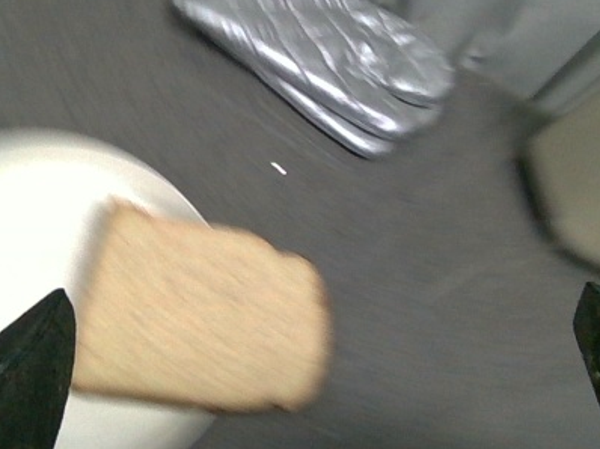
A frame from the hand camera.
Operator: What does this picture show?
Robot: A blurry slice of bread rests on a white plate on a dark grey surface, with a folded silvery item nearby.
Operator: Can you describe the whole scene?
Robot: A slice of bread lies partly over the edge of a white plate on a dark grey surface. A folded, shiny silver item is at the top, and part of a beige object shows at the right edge. Dark gripper fingertips are visible at the lower left and right edges.
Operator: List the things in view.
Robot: Bread slice, white plate, folded silvery item, beige object, dark gripper tips
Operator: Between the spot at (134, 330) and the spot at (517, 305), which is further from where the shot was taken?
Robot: The spot at (517, 305)
